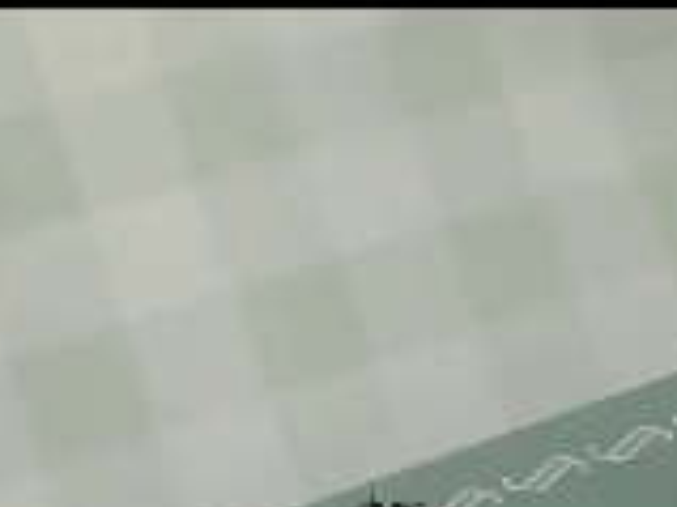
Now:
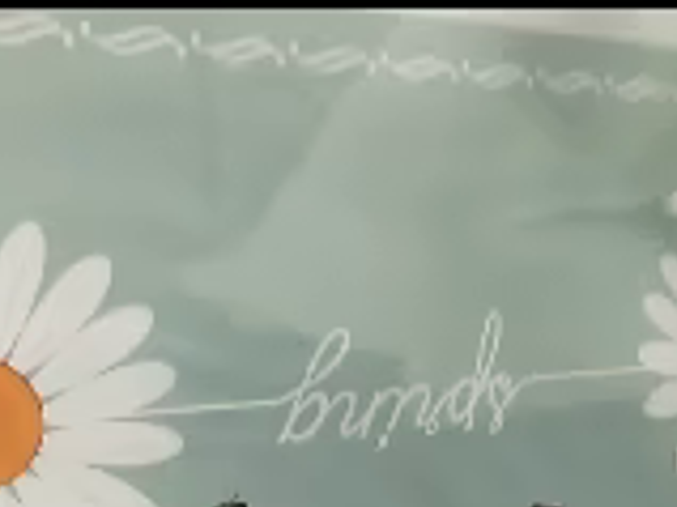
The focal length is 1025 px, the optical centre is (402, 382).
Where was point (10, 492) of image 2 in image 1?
out of view
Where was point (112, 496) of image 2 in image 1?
out of view
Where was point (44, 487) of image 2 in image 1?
out of view
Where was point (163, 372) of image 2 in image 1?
out of view
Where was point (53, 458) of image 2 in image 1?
out of view
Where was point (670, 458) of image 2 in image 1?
out of view
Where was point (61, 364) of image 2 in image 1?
out of view
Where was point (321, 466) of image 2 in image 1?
out of view
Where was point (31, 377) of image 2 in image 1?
out of view
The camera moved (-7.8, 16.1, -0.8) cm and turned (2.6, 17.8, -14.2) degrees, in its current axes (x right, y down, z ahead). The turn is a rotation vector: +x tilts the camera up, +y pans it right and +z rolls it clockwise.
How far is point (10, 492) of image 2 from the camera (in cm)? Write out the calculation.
In image 1: out of view, so can't triangulate
Depth ≈ 29.0 cm
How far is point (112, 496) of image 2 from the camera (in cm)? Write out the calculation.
In image 1: out of view, so can't triangulate
Depth ≈ 30.4 cm
